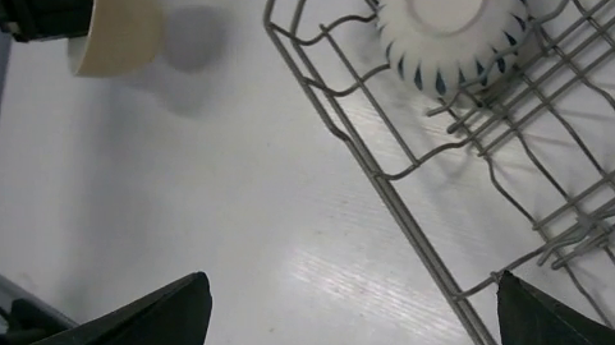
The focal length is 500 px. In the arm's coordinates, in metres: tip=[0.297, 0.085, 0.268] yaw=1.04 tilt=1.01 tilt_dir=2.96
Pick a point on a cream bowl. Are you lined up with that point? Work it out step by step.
Cream bowl: at (116, 12)
Going straight down, the gripper lands at: (526, 262)
Gap right in the image ≈ -0.321 m
Gap up in the image ≈ 0.214 m
Image right, in the arm's axes = (cos(yaw), sin(yaw)) = (cos(1.04), sin(1.04)) = (0.506, 0.862)
Image up, in the arm's axes = (-sin(yaw), cos(yaw)) = (-0.862, 0.506)
Move = gap right * image right + gap up * image up = -0.321 * (0.506, 0.862) + 0.214 * (-0.862, 0.506) = (-0.347, -0.168) m
Goal = tip + move = (0.297, 0.085) + (-0.347, -0.168) = (-0.050, -0.083) m
Length of the move = sqrt((-0.347)^2 + (-0.168)^2) = 0.386 m
Lined up (within 0.02 m)? 0.386 >= 0.02, so no
